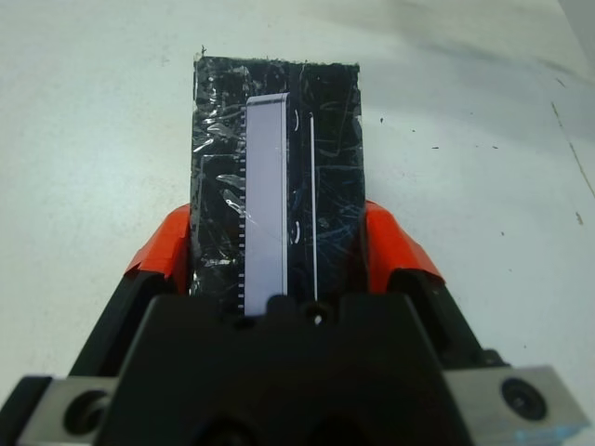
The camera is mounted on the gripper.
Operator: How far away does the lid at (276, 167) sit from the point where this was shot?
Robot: 10.3 cm
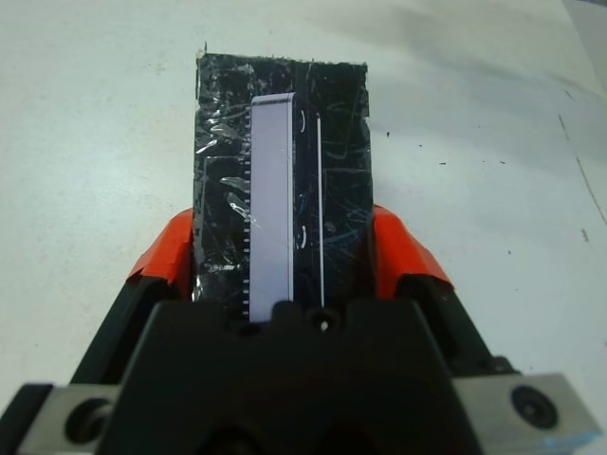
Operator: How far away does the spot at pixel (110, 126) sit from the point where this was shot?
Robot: 11.0 cm
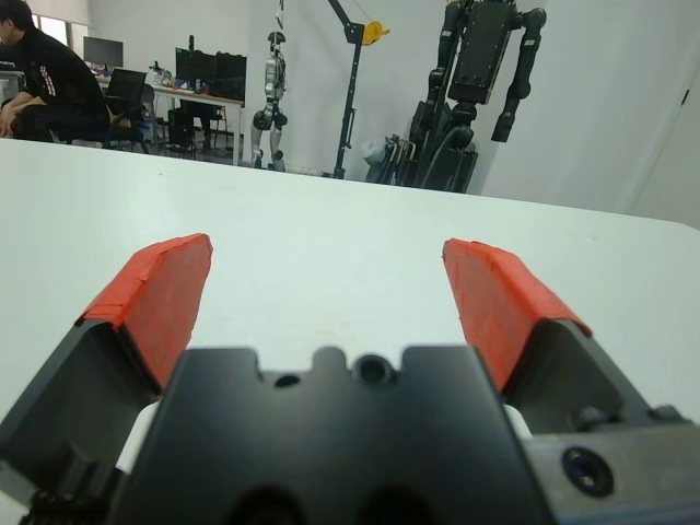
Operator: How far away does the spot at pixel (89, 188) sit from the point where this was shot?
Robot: 38.7 cm
